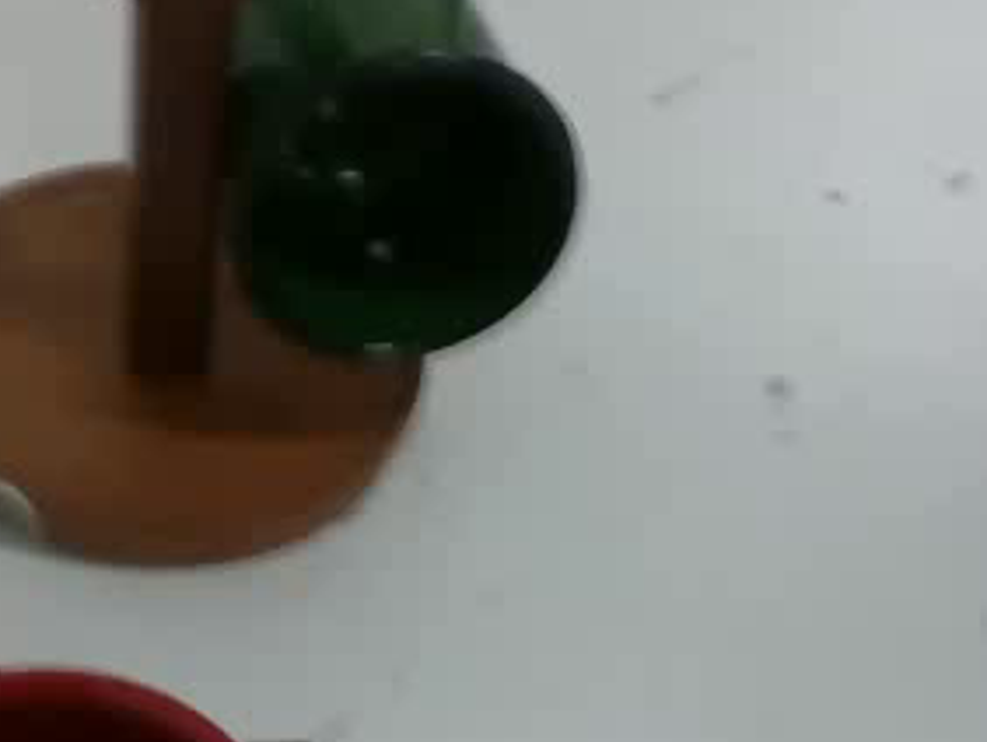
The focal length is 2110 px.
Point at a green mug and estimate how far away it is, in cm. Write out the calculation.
Pixel: (400, 159)
Opposite edges: (236, 129), (568, 129)
Size in pixels = 568 - 236 = 332 px
Physical size: about 8.0 cm
Distance = focal length * physical size / size in pixels = 2110 * 8.0 / 332 = 50.8 cm
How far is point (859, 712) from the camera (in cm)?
55.8
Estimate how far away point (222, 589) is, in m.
0.553
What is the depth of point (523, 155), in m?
0.518
